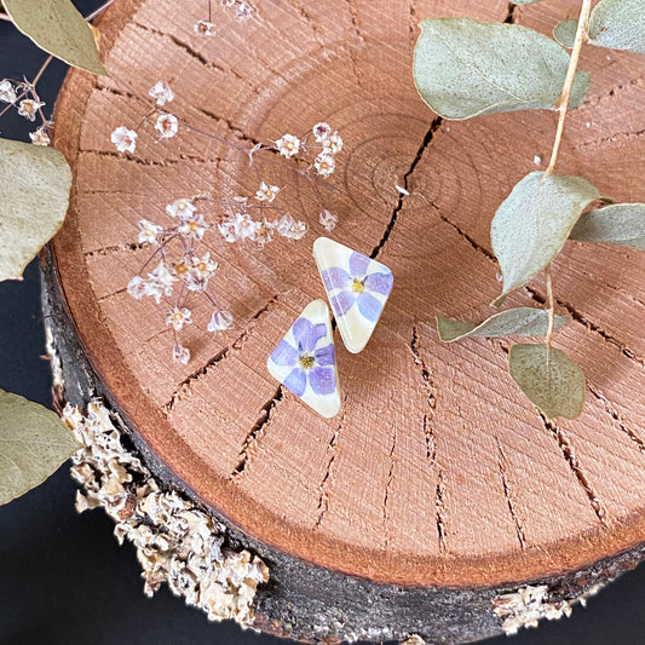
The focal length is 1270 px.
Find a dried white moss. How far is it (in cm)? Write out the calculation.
Location: (162, 525)
Edge pixels: (63, 412), (252, 622)
Apparent size = √((252 − 63)² + (622 − 412)²) = 283 px
Real size ≈ 4.0 cm
Depth = focal length × real size / apparent size = 1270 × 4.0 / 283 = 18.0 cm
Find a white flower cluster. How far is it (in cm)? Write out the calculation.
Location: (161, 120)
Edge pixels: (119, 151), (173, 97)
Apparent size = √((173 − 119)² + (151 − 97)²) = 76 px
Real size ≈ 1.0 cm
Depth = focal length × real size / apparent size = 1270 × 1.0 / 76 = 16.7 cm
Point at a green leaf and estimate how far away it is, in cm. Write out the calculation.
Location: (489, 68)
Edge pixels: (414, 61), (588, 79)
Apparent size = √((588 − 414)² + (79 − 61)²) = 175 px
Real size ≈ 2.2 cm
Depth = focal length × real size / apparent size = 1270 × 2.2 / 175 = 16.0 cm
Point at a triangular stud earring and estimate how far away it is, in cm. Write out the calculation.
Location: (309, 360)
Edge pixels: (304, 309), (320, 414)
Apparent size = √((320 − 304)² + (414 − 309)²) = 106 px
Real size ≈ 1.4 cm
Depth = focal length × real size / apparent size = 1270 × 1.4 / 106 = 16.8 cm
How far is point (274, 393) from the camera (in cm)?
16.7
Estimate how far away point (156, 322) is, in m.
0.17
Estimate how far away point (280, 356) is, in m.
0.17
